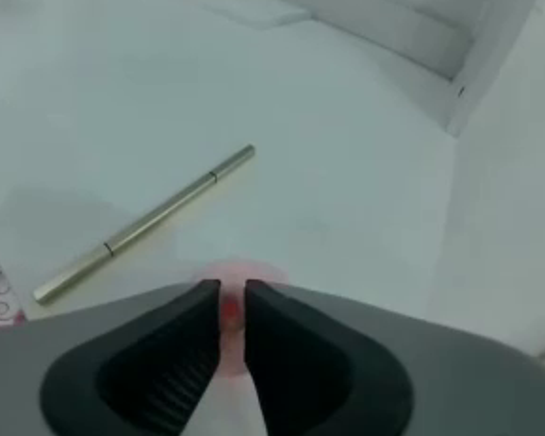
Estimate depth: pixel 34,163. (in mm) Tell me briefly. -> In this image, the depth of pixel 34,163 is roughly 145mm.
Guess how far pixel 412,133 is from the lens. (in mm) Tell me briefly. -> Along the camera's viewing axis, pixel 412,133 is 277mm out.
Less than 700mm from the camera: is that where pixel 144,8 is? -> Yes.
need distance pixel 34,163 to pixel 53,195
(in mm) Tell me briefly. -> The segment joining pixel 34,163 and pixel 53,195 has a length of 34mm.
